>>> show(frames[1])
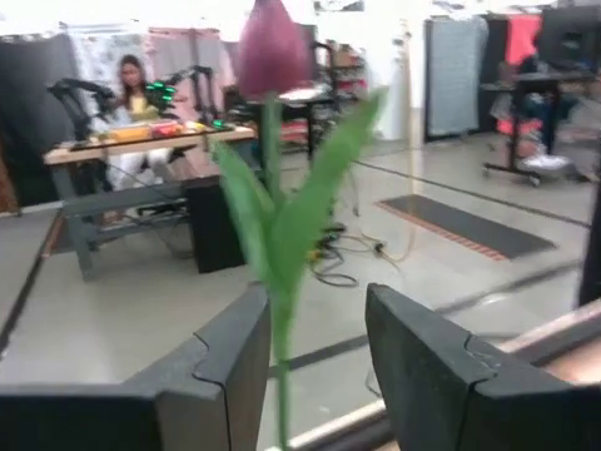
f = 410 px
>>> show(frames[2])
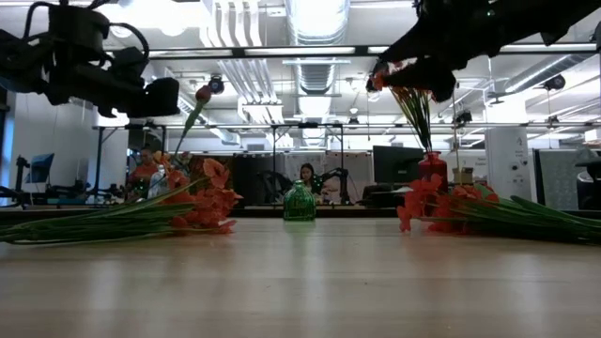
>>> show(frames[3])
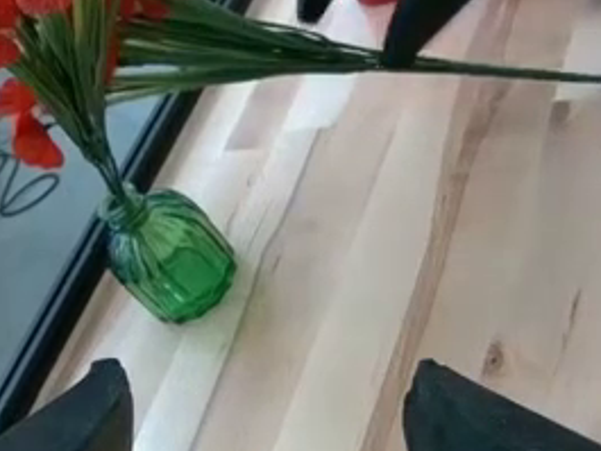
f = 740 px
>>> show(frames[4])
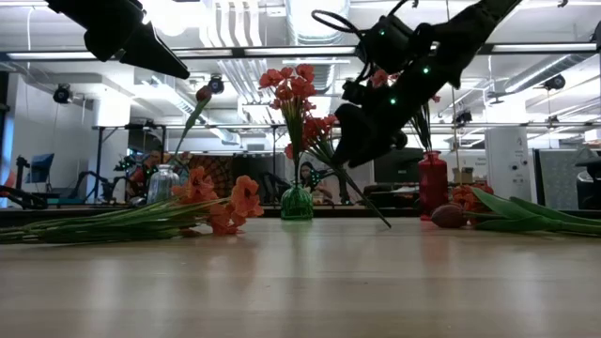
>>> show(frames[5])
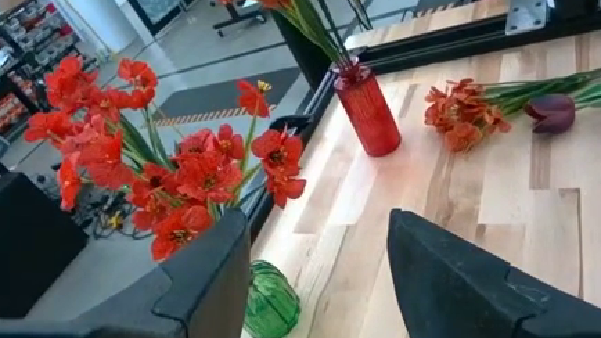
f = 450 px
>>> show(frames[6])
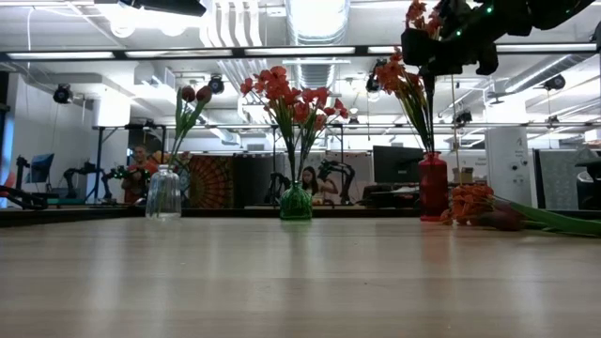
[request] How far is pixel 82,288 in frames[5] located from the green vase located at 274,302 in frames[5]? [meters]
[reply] 2.2
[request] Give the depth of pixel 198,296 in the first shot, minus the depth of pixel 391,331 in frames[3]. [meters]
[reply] 2.0
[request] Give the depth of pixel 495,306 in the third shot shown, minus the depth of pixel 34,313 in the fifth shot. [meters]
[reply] -2.0
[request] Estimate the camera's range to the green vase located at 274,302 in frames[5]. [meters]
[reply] 0.4
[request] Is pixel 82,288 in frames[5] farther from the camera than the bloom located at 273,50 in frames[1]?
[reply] Yes
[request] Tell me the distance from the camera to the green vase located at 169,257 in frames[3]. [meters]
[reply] 0.4
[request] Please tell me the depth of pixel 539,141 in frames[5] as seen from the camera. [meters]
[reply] 0.5
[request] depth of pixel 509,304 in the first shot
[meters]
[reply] 2.1
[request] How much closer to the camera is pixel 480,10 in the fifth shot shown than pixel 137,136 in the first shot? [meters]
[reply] 1.8
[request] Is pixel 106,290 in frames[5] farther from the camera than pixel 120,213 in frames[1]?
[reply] No
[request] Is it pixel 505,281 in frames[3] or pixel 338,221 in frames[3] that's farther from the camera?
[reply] pixel 338,221 in frames[3]
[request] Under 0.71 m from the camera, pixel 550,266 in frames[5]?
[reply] Yes
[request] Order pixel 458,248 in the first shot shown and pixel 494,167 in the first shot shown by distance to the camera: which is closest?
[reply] pixel 458,248 in the first shot shown
